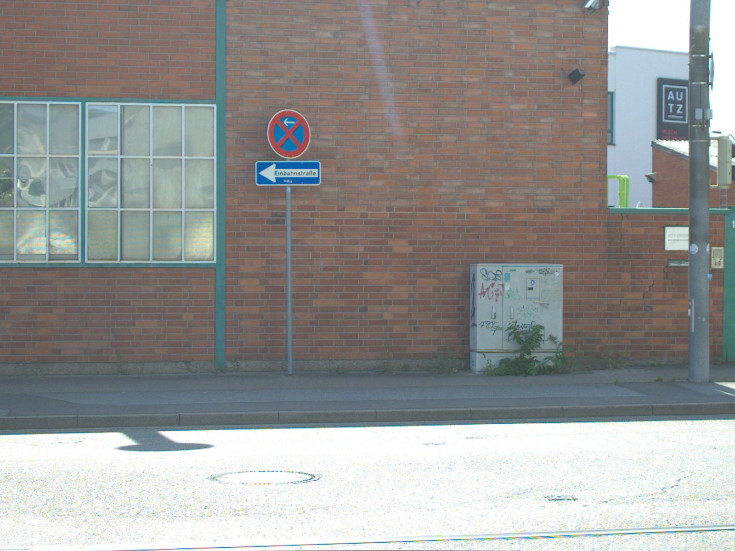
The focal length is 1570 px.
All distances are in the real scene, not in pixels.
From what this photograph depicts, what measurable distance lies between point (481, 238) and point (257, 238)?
9.39ft

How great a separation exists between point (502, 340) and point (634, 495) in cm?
939

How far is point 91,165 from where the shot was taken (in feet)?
63.1

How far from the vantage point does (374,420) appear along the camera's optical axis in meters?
16.1

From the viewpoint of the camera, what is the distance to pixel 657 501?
33.0ft

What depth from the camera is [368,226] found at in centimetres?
1977

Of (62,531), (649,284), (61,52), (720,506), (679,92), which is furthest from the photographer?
(679,92)

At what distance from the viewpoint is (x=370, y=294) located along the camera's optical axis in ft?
65.1

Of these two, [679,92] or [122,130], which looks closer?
[122,130]

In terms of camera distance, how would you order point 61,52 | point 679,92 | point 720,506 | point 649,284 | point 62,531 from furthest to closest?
point 679,92 → point 649,284 → point 61,52 → point 720,506 → point 62,531

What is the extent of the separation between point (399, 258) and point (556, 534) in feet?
37.5

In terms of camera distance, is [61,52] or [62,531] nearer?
[62,531]

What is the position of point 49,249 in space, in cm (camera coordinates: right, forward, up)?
(-388, 1922, 32)

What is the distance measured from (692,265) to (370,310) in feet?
14.1

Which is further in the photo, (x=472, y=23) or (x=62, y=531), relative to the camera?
(x=472, y=23)

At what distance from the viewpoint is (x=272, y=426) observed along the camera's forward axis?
1577 centimetres

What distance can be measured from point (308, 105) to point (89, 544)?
11853 millimetres

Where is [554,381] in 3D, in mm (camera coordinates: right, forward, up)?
(2267, 19042, -1278)

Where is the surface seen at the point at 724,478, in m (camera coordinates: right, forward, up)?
(2.52, 11.11, -1.43)

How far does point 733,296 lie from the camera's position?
811 inches

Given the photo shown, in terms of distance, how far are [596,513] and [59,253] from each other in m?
11.0

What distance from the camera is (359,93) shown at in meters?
19.7

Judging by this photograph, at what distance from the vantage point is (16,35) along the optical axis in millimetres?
19099
